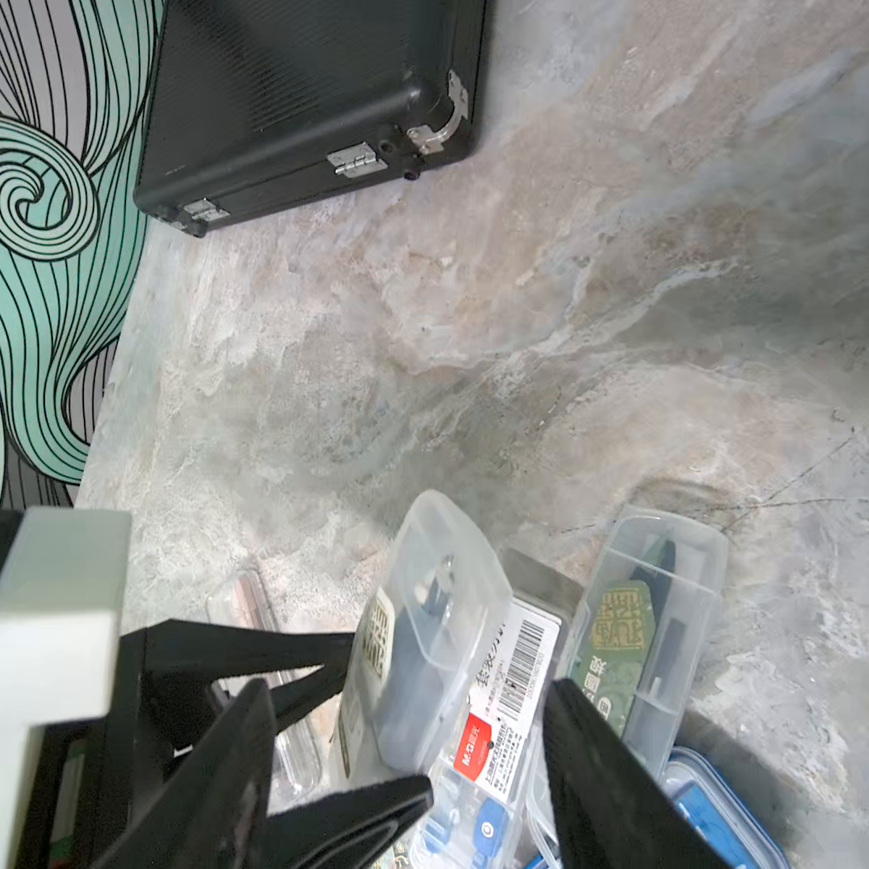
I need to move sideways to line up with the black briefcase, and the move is 0.056 m left.
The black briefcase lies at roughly 0.292 m from the camera.
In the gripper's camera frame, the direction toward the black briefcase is up.
